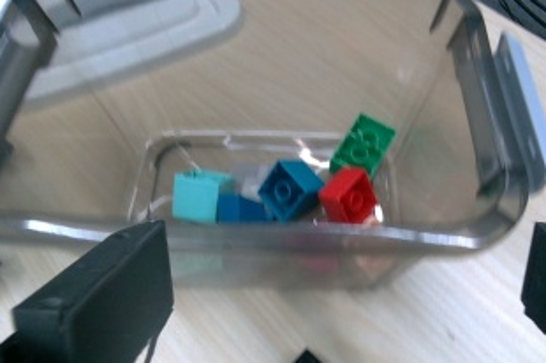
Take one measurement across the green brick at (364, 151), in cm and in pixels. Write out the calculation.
Actual size ≈ 3.3 cm
Edge pixels: (341, 140), (381, 159)
Size in the image = √((381 − 341)² + (159 − 140)²) = 44 px
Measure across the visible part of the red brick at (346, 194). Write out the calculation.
Actual size ≈ 3.9 cm
Edge pixels: (319, 194), (374, 194)
Size in the image = 374 − 319 = 55 px
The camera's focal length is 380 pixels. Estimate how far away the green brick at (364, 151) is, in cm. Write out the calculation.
Distance = focal length × actual size ÷ size in the image = 380 × 3.3 ÷ 44 = 28.5 cm
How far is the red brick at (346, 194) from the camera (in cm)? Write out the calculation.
Distance = focal length × actual size ÷ size in the image = 380 × 3.9 ÷ 55 = 26.9 cm
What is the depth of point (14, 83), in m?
0.186
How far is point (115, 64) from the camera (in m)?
0.246
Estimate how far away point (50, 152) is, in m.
0.212
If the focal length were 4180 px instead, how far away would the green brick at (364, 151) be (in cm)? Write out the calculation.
Distance = focal length × actual size ÷ size in the image = 4180 × 3.3 ÷ 44 = 313.5 cm
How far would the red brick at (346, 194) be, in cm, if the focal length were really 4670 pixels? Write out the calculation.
Distance = focal length × actual size ÷ size in the image = 4670 × 3.9 ÷ 55 = 331.1 cm
